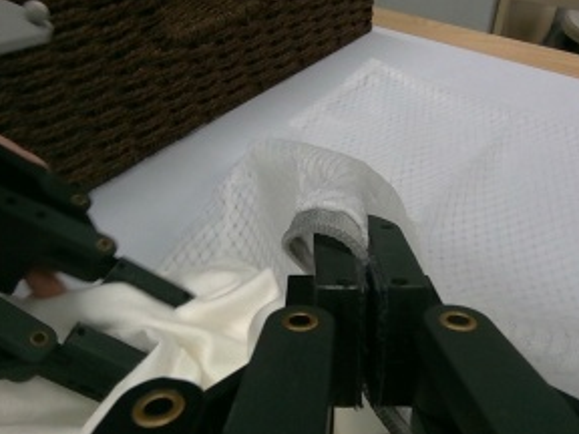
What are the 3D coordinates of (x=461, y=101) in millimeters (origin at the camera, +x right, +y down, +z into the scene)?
(130, -87, 324)

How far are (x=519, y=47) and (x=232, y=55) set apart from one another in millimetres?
276

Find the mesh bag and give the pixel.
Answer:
[322, 195]

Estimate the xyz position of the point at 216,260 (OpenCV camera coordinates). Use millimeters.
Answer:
(-38, 23, 232)

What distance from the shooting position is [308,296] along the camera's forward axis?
0.09m

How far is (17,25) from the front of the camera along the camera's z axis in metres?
0.12

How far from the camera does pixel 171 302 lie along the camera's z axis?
170 mm

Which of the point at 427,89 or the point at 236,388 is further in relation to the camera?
the point at 427,89

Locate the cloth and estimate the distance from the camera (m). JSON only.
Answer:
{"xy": [194, 334], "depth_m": 0.159}

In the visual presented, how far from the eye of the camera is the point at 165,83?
0.977ft

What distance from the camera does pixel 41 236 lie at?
15.5 cm

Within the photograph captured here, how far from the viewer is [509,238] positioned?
0.22 metres

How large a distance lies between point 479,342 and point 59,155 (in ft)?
0.88

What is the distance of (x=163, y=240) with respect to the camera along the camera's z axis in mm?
251

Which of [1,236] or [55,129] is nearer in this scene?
[1,236]

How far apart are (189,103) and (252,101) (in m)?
0.06

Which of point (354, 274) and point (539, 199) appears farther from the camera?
point (539, 199)

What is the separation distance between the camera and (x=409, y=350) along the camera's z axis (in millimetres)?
77

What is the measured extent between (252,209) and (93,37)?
0.13 metres
